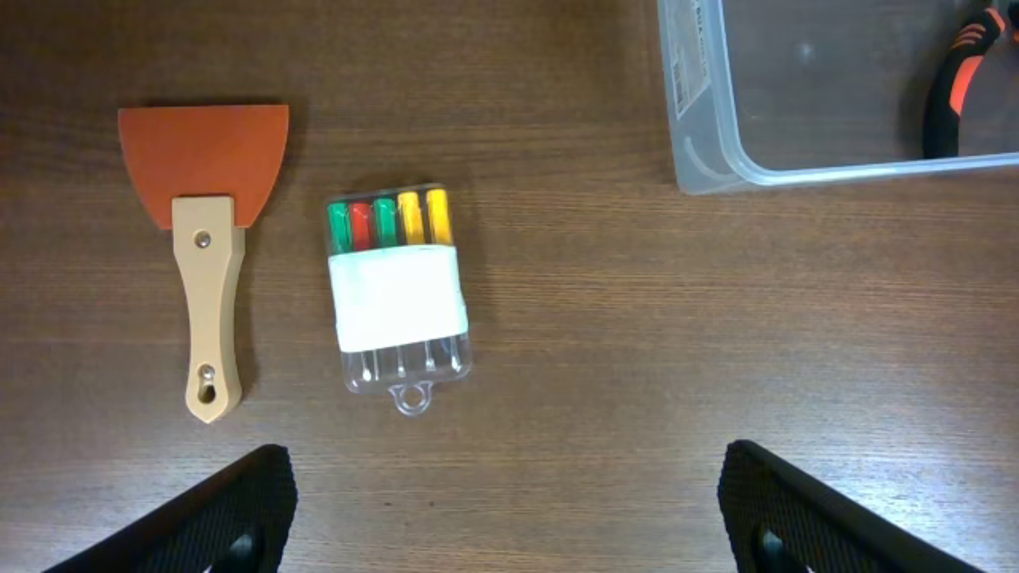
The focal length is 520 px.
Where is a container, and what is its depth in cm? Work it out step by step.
Location: (394, 276)
Edge pixels: (384, 190), (414, 414)
Size in pixels = √((414 - 384)² + (414 - 190)²) = 226 px
Physical size ≈ 13.2 cm
Distance = focal length · physical size / size in pixels = 520 · 13.2 / 226 = 30.4 cm
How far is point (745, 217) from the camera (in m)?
0.31
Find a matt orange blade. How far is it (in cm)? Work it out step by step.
Location: (199, 150)
Edge pixels: (128, 168), (281, 165)
Size in pixels = √((281 - 128)² + (168 - 165)²) = 153 px
Physical size ≈ 8.8 cm
Distance = focal length · physical size / size in pixels = 520 · 8.8 / 153 = 29.9 cm
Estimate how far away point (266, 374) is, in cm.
30.8
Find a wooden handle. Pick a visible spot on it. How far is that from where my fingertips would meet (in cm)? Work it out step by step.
Where the fingertips would meet: at (505, 471), depth ≈ 9.5 cm
Wooden handle: at (207, 236), depth ≈ 29.4 cm
Ahead = object depth - fingertip depth = 29.4 - 9.5 = 19.9 cm
Right of the fingertips ≈ -17.2 cm
Down from the fingertips ≈ -6.3 cm
Straight-line distance = √(ahead² + right² + down²) = √(19.9² + (-17.2)² + (-6.3)²) = 27.0 cm
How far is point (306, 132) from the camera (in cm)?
30.8
